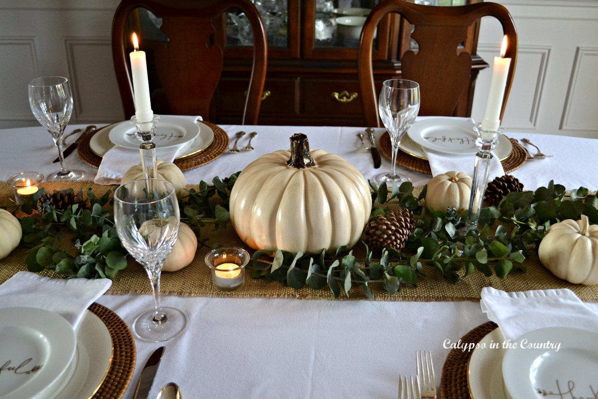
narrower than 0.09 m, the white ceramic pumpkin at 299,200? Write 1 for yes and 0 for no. 0
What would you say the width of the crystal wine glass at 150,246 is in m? about 0.07 m
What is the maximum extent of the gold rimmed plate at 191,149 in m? about 0.27 m
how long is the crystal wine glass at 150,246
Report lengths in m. about 0.22 m
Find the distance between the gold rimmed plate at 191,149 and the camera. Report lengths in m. about 1.50 m
